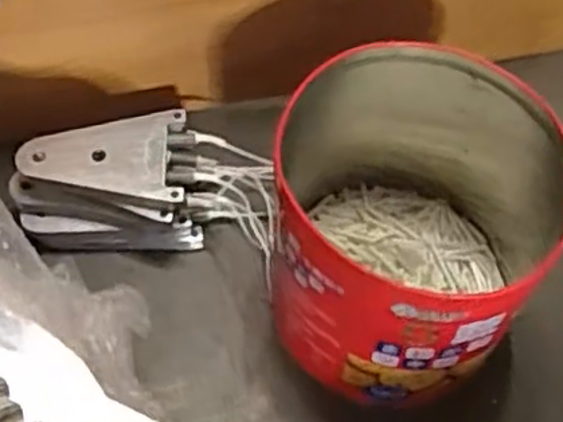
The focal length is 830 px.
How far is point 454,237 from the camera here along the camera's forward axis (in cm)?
54.2

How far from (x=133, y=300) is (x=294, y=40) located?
227 millimetres

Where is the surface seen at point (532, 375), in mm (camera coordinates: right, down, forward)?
(151, 99, 495)

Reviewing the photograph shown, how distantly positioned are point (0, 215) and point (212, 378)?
179 millimetres

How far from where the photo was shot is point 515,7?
0.582m

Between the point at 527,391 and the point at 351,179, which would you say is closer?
the point at 527,391

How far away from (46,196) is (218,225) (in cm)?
11.1

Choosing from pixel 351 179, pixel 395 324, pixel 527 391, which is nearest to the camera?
pixel 395 324

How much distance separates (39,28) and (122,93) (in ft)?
0.280

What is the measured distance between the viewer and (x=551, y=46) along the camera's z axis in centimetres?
63.1

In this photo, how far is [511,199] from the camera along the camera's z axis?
0.538 m

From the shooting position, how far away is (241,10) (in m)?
0.534

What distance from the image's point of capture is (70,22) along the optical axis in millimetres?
507

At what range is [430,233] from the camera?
54.6cm

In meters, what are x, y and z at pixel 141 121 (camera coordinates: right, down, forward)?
(-0.090, -0.057, 0.535)

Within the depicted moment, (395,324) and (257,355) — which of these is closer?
(395,324)

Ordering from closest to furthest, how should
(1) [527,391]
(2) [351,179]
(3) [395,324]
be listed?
(3) [395,324] → (1) [527,391] → (2) [351,179]

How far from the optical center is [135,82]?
57.0 centimetres

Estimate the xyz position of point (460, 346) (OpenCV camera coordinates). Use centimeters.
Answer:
(9.1, 6.9, 41.8)

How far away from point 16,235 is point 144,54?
189 mm

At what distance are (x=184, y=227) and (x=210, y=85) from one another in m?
0.112

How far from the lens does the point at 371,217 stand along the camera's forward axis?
1.794ft

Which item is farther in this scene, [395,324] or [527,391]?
[527,391]
